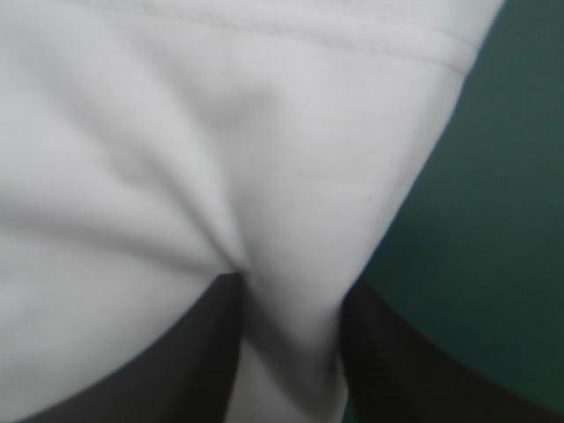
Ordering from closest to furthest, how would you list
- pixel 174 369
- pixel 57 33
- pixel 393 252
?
pixel 174 369 < pixel 57 33 < pixel 393 252

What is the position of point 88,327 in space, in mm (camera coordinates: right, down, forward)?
(-53, 38, 121)

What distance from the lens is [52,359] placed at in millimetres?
121

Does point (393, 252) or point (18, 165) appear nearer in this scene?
point (18, 165)

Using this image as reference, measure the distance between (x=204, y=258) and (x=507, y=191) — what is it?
0.10 meters

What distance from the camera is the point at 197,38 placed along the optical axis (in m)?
0.11

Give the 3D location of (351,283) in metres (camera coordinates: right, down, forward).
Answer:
(0.017, 0.023, 0.109)

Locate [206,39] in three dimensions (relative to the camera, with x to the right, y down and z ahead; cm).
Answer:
(-1.9, -3.9, 11.1)

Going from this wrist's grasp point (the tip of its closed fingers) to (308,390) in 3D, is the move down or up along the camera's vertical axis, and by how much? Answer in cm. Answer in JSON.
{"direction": "down", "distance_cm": 2.4}

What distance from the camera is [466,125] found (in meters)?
0.13

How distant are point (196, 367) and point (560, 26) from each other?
134 mm

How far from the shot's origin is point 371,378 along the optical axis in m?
0.08

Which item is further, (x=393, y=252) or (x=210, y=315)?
(x=393, y=252)

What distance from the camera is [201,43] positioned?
0.365 ft

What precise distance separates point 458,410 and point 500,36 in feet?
0.36

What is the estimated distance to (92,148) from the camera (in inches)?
4.48

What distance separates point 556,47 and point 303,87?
7.8 cm

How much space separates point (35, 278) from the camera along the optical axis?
0.12m

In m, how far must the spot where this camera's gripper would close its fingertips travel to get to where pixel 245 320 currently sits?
0.01

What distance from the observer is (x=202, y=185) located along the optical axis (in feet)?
0.38

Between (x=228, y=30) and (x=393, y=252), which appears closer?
(x=228, y=30)

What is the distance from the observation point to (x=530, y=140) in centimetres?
13.3

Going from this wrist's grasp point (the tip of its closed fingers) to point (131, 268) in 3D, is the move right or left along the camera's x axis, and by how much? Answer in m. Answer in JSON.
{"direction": "left", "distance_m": 0.043}

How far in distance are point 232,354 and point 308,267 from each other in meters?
0.03

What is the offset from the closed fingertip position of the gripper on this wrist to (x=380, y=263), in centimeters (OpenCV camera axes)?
(3.1, -0.8, 2.0)

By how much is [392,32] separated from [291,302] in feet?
0.25

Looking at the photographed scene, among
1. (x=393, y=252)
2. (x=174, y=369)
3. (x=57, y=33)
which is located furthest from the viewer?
(x=393, y=252)
